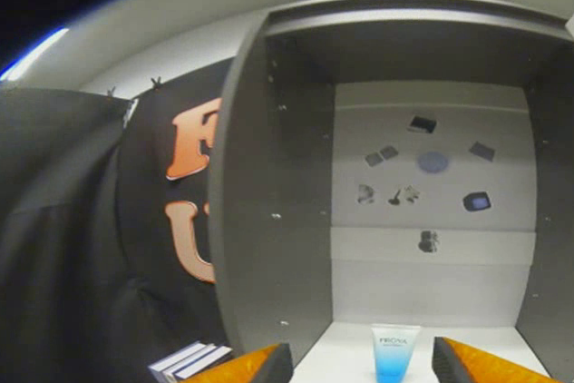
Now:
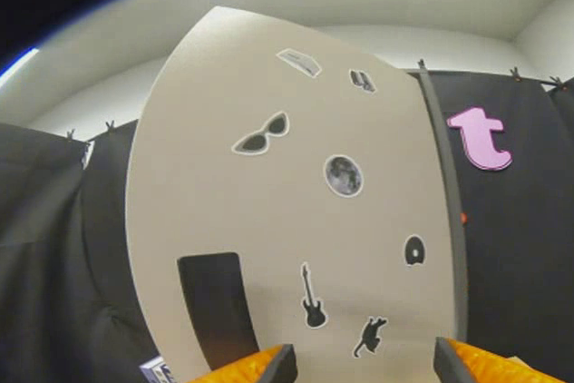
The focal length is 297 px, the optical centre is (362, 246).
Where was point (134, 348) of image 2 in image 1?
[159, 324]
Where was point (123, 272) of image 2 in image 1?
[156, 236]
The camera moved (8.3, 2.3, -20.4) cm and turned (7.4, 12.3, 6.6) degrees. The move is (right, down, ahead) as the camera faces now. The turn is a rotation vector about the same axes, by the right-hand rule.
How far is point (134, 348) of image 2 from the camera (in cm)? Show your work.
Match in image 1: (159, 324)
Lens distortion: too large to triangulate
Depth by eye ≈ 77.5 cm
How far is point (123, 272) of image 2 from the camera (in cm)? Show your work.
Match in image 1: (156, 236)
Lens distortion: too large to triangulate
Depth by eye ≈ 76.6 cm
